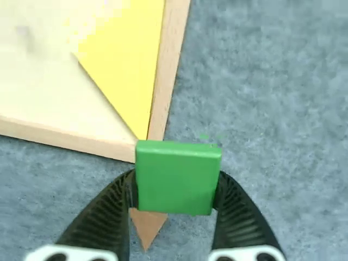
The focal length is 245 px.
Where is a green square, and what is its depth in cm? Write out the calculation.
Location: (176, 176)
Edges: (135, 175), (217, 180)
Size in the image = sqrt((217 - 135)^2 + (180 - 175)^2) = 82 px
True size ≈ 3.7 cm
Depth = focal length * true size / size in the image = 245 * 3.7 / 82 = 11.1 cm
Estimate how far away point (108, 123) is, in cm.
15.9
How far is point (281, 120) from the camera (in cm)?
15.9
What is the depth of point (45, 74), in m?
0.152
